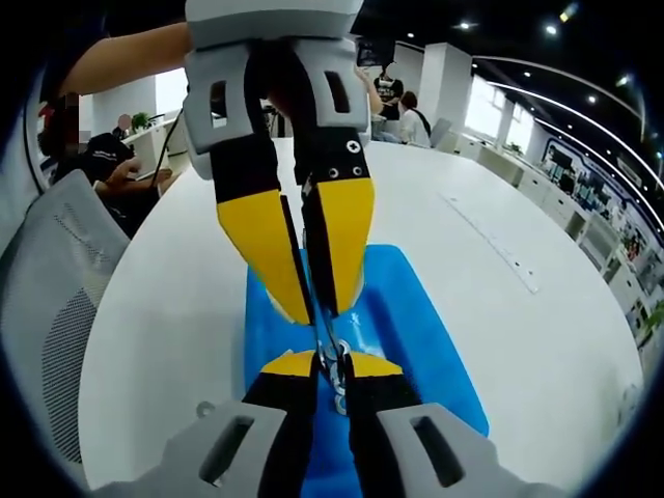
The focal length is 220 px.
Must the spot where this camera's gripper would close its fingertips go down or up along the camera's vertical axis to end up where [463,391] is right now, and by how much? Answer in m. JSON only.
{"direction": "down", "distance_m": 0.021}

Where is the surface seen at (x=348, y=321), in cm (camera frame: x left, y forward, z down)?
(-1.2, 18.2, 5.8)

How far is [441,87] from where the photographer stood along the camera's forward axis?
8.969 ft

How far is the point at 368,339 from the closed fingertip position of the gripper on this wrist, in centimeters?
5.1

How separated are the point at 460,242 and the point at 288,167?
0.368 meters

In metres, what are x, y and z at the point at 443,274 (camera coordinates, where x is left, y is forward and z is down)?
(-0.132, 0.240, 0.025)

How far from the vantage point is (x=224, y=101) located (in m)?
0.061

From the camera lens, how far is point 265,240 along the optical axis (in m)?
0.067

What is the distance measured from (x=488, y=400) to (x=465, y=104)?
4.857 metres

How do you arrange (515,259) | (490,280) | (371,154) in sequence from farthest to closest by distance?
(371,154), (515,259), (490,280)

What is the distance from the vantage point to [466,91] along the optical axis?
109.59 inches

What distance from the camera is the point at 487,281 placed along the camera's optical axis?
237 millimetres

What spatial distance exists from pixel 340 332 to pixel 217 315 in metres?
0.110

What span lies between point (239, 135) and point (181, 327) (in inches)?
6.90

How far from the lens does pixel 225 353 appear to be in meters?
0.146

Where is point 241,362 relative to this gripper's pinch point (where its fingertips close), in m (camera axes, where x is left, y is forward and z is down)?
(0.076, 0.018, 0.022)

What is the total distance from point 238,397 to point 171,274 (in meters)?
0.157

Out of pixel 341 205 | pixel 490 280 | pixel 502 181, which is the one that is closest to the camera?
pixel 341 205

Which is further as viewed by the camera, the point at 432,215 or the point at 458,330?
the point at 432,215

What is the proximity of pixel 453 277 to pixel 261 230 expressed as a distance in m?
0.243

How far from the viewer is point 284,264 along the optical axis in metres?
0.070

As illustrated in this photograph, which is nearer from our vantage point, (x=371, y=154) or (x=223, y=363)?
(x=223, y=363)

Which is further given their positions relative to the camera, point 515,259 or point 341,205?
point 515,259

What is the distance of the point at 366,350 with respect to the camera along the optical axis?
162 millimetres

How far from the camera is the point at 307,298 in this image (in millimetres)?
75

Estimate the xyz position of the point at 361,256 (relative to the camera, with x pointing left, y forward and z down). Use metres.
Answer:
(-0.010, 0.077, 0.001)

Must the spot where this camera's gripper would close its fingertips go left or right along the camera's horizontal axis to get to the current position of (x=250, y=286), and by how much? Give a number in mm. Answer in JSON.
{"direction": "left", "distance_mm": 60}
